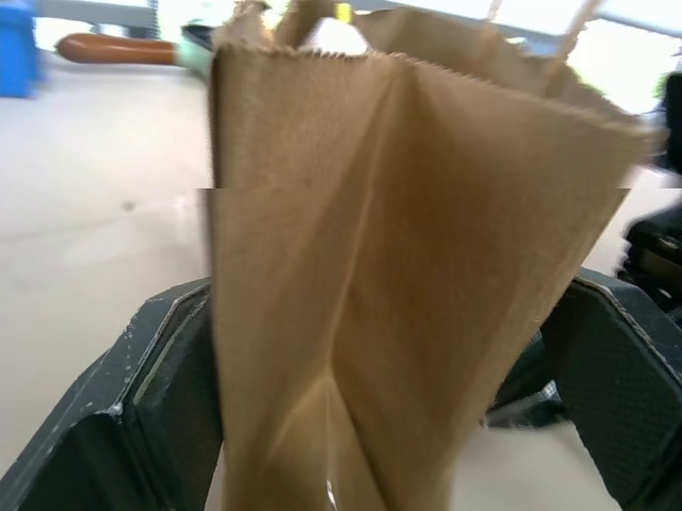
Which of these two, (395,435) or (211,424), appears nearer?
(211,424)

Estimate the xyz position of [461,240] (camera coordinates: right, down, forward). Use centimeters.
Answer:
(1.9, -0.2, 6.7)

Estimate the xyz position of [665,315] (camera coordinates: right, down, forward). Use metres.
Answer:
(0.052, 0.010, 0.068)

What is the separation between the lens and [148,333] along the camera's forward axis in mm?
64

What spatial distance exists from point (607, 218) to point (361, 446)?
0.078 m

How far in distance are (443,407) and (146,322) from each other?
56mm

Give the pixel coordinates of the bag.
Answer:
[394,266]

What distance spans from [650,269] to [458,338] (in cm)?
9.6

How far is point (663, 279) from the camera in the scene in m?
0.127

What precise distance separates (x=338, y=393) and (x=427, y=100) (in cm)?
7.3

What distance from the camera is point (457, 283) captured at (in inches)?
2.74

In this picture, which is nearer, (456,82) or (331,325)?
(456,82)

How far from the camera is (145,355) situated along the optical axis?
61mm

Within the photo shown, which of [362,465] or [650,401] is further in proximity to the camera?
[362,465]

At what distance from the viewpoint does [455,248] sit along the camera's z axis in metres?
0.068

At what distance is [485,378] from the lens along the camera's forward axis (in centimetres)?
7.2

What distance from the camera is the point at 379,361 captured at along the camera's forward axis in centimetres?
9.3

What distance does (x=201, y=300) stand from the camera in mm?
72
